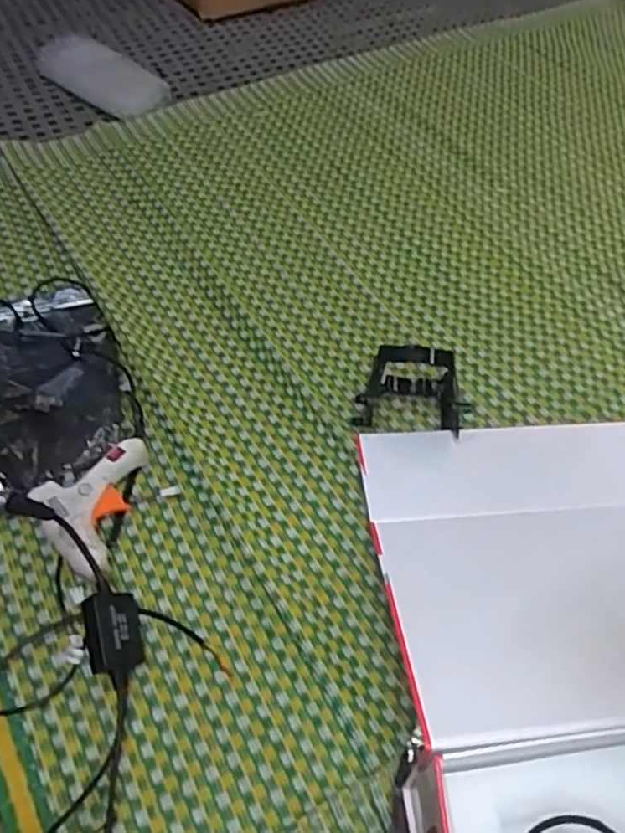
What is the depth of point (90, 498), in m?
0.569
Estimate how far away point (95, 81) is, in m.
0.971
